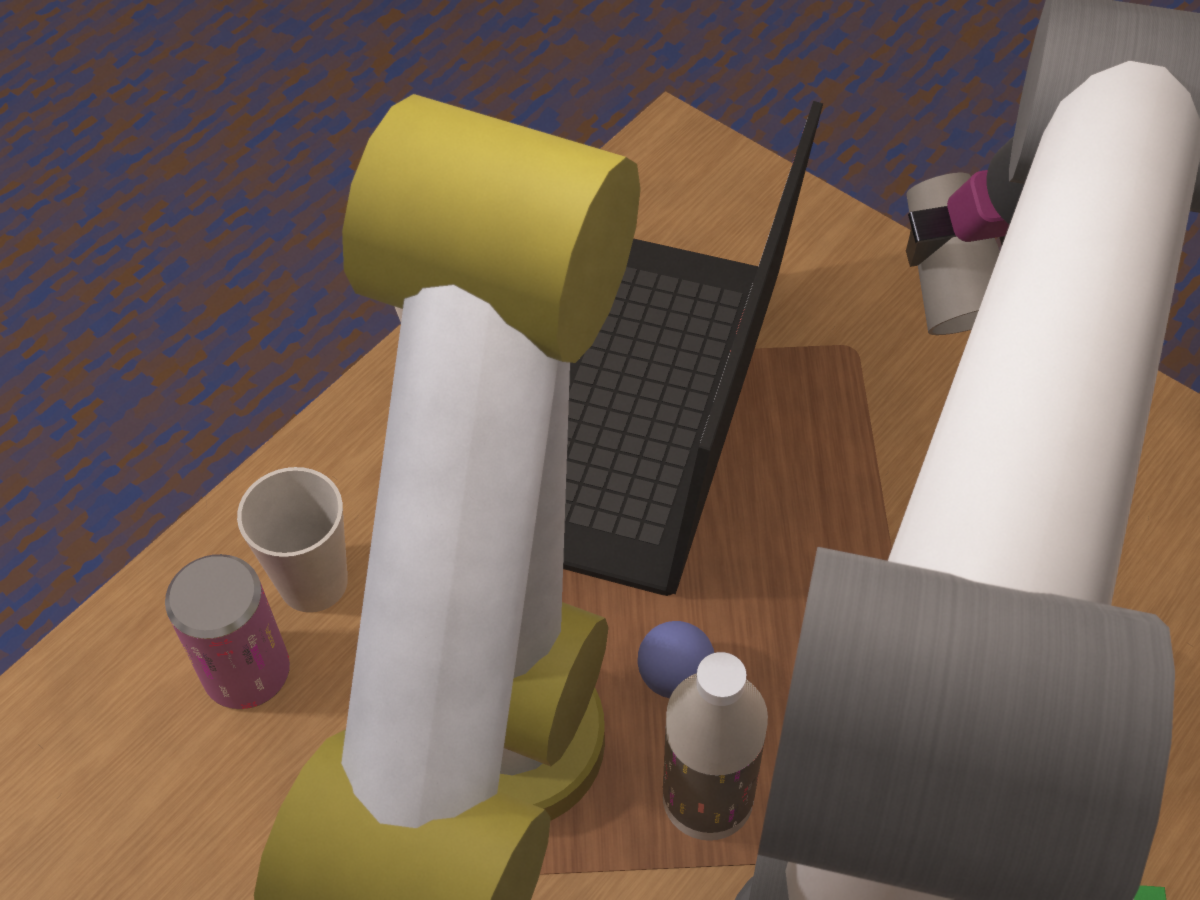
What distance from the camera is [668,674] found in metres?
1.145

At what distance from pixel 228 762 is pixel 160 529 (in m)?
1.039

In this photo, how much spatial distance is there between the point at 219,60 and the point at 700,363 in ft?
5.241

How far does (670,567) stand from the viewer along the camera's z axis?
1.233 m

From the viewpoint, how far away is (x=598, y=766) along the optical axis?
1.141 meters

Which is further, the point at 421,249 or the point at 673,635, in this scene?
the point at 673,635

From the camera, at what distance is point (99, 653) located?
1.214 metres

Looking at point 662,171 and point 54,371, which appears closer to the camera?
point 662,171

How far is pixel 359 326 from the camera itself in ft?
7.656

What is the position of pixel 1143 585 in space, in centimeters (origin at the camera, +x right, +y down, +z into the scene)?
(41.9, 10.4, 123.4)

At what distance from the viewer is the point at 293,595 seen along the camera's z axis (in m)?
1.203

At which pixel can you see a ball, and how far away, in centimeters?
(671, 655), 114.4 centimeters

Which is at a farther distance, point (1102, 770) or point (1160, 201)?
point (1160, 201)

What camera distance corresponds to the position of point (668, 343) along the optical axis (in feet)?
4.440

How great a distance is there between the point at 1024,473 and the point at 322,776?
0.366 metres

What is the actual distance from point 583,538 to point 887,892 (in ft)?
2.077

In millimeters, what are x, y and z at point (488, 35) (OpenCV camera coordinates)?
(-186, -692, 2676)

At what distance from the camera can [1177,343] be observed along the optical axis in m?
2.296

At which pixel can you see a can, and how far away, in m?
(228, 630), 1.089 m
